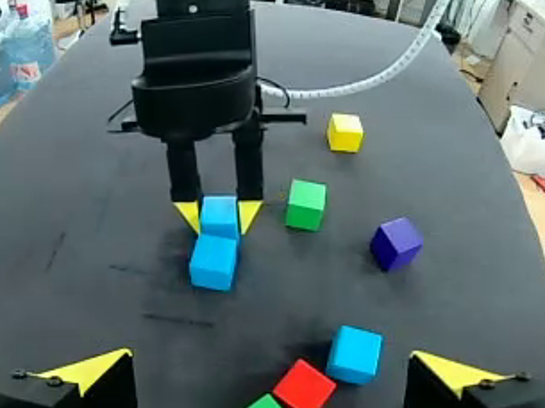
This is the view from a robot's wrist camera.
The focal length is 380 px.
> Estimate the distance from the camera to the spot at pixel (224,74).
around 20.2 cm
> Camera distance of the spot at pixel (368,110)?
around 47.3 cm
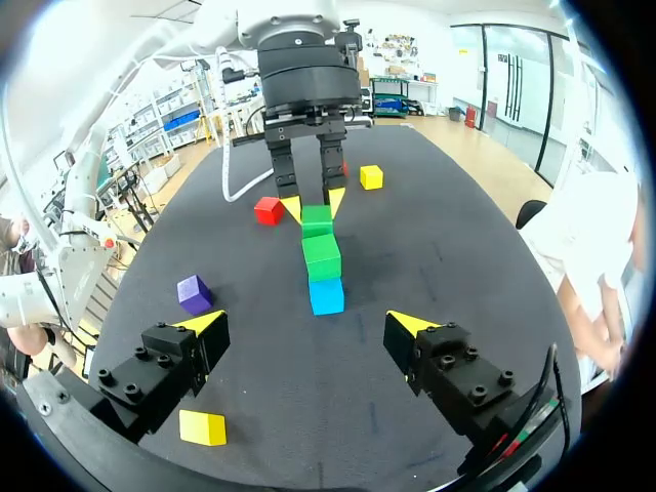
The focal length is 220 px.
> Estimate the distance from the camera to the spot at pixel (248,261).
around 26.7 cm
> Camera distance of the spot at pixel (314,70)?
around 10.2 cm
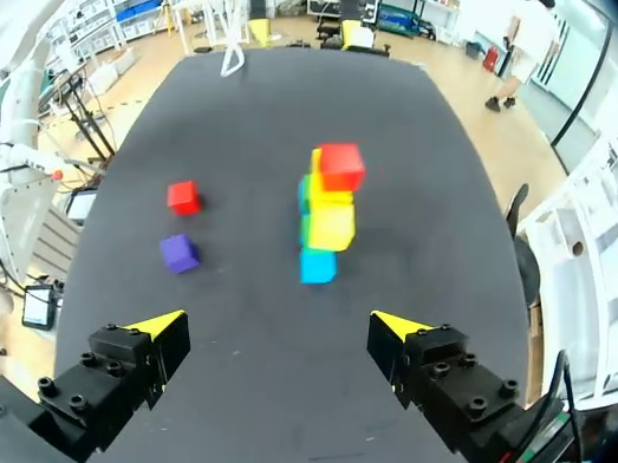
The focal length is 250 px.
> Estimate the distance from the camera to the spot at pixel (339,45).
around 184.5 cm
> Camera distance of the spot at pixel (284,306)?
around 25.1 cm
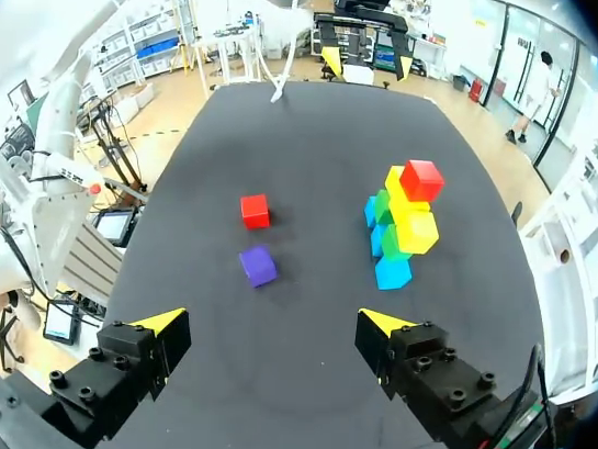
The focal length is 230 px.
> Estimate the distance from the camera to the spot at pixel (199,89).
around 242.3 cm
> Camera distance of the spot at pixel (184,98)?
around 228.2 cm
